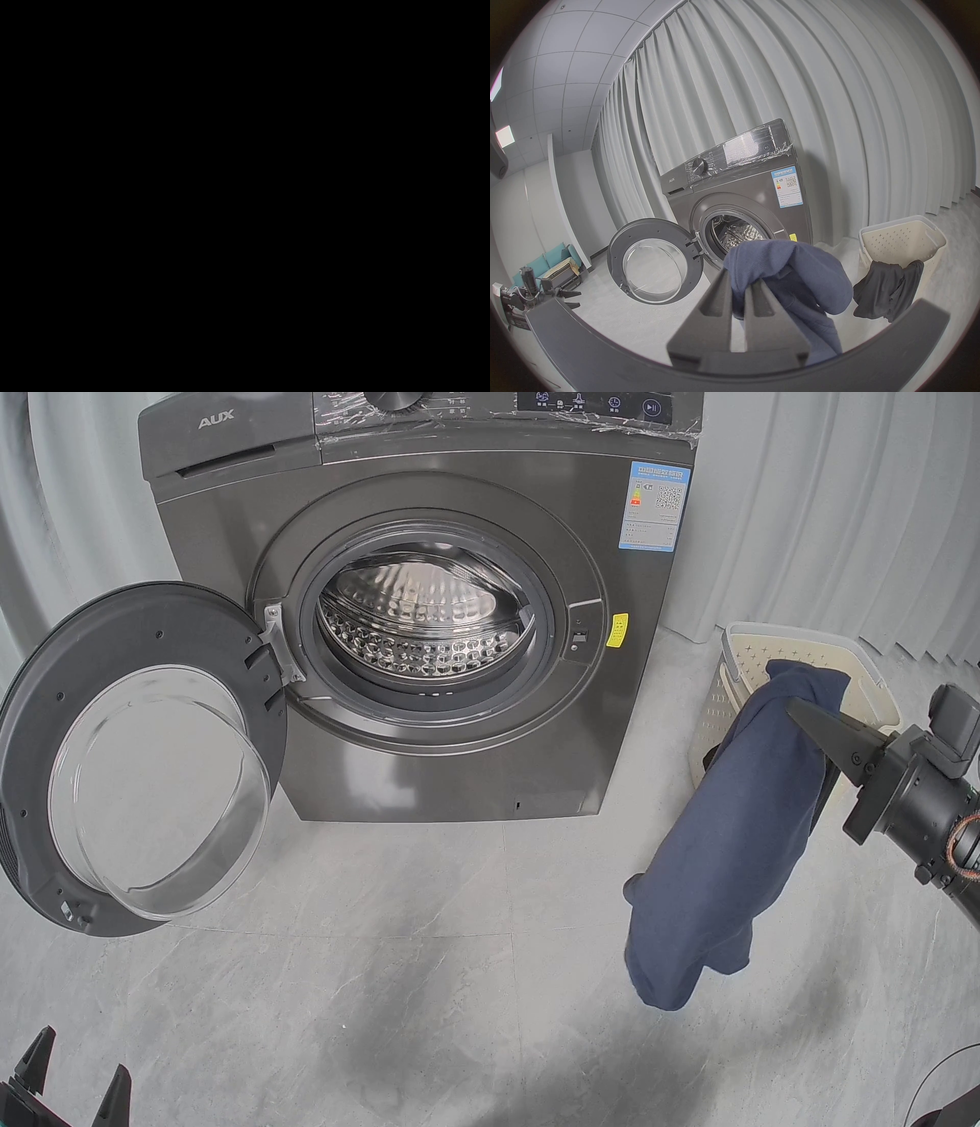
Looking at the spot at (801, 218) and the spot at (698, 140), what sits nearer the lens is the spot at (801, 218).
From the lens, the spot at (721, 176) is about 425mm away.
A string stretched from the spot at (699, 227) to the spot at (698, 140) would measure 740mm.
